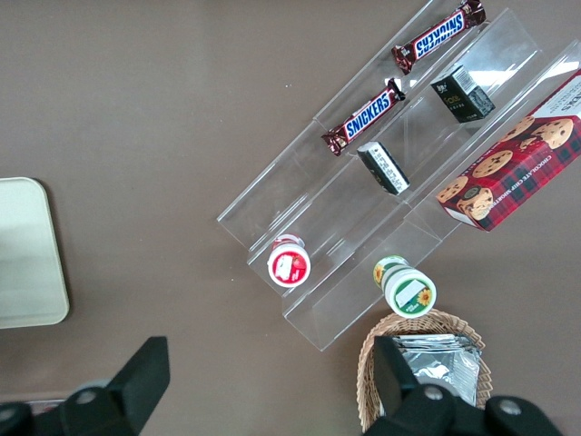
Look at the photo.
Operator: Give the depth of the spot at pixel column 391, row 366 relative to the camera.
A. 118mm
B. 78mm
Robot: A.
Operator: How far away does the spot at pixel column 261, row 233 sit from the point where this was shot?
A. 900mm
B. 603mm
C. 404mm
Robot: B.
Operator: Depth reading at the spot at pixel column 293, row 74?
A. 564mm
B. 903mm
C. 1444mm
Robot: A.
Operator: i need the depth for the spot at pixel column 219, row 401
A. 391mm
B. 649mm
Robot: B.
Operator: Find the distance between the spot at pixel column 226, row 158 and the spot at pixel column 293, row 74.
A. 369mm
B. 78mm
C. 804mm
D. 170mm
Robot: D.
